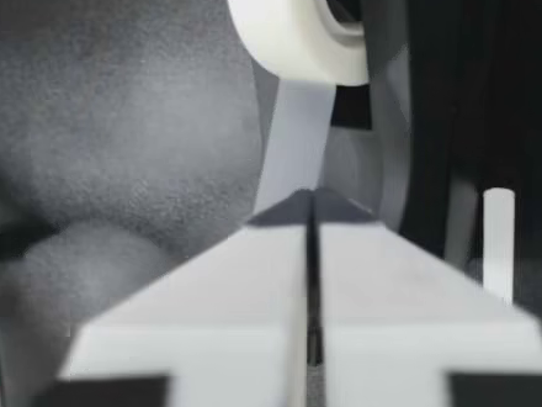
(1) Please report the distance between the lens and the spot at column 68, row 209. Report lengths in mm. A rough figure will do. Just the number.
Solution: 376
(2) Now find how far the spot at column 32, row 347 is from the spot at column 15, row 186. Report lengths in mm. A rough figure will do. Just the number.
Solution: 89
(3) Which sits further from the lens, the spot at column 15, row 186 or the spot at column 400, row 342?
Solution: spot at column 15, row 186
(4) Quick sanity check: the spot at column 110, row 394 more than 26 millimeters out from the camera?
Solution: yep
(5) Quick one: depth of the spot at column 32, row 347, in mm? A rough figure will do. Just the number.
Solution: 429
